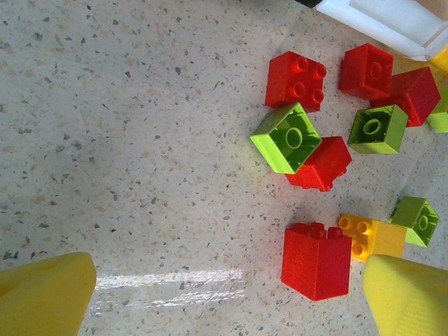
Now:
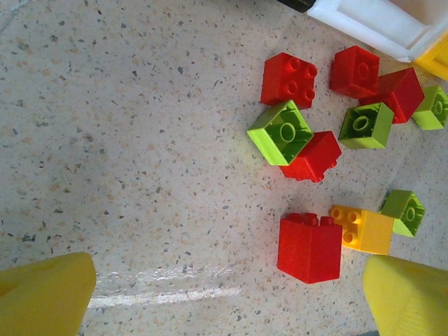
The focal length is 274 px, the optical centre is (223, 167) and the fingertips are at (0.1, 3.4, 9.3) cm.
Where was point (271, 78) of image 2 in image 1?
[277, 78]
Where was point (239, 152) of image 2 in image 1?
[242, 159]
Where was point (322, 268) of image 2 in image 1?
[329, 282]
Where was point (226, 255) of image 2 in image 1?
[227, 269]
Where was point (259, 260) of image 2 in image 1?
[262, 273]
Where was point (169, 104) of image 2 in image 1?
[166, 108]
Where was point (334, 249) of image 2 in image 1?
[343, 262]
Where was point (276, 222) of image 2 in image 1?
[281, 233]
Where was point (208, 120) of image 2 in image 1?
[208, 125]
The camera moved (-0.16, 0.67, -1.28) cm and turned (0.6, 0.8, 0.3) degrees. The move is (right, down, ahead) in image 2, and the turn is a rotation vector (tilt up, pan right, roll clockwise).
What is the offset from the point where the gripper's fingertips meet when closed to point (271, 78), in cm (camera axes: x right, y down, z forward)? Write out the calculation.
In image 1: (277, 78)
Lens distortion: small
Without the rotation = (277, 78) rotated by (-0.6, -0.8, -0.3) degrees = (272, 81)
Parallax in y = 81 - 78 = 3 px, too small to triangulate
Depth by eye ≈ 18.7 cm
Right of the camera = (x - centre x) × depth / focal length = (271 - 223) × 18.7 / 274 = 3.3 cm
Down from the camera = (y - centre y) × depth / focal length = (78 - 167) × 18.7 / 274 = -6.1 cm
From the fingertips = (right, down, depth) - fingertips = (3.3, -6.1, 18.7) - (0.1, 3.4, 9.3) = (3.2, -9.5, 9.4) cm
Between the fingers? no
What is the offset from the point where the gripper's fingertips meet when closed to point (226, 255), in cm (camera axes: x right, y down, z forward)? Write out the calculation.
In image 1: (227, 269)
Lens distortion: small
Without the rotation = (227, 269) rotated by (-0.6, -0.8, -0.3) degrees = (224, 272)
Parallax in y = 272 - 255 = 17 px
Pixels from centre = 272 - 167 = 105 px
Depth = (focal length × move down - pixels from centre × move ahead) / parallax = (274 × 0.67 - 105 × (-1.28)) / 17 = (183.58 - (-134.4)) / 17 = 317.98 / 17 = 18.7 cm
Right of the camera = (x - centre x) × depth / focal length = (226 - 223) × 18.7 / 274 = 0.2 cm
Down from the camera = (y - centre y) × depth / focal length = (255 - 167) × 18.7 / 274 = 6.0 cm
From the fingertips = (right, down, depth) - fingertips = (0.2, 6.0, 18.7) - (0.1, 3.4, 9.3) = (0.1, 2.6, 9.4) cm
Between the fingers? no
